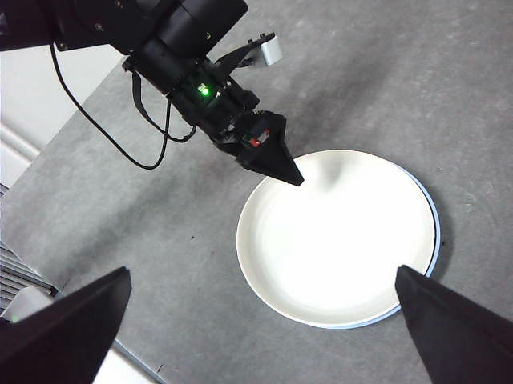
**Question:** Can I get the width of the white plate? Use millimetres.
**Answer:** about 213 mm

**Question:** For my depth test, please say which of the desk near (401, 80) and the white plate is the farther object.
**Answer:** the desk

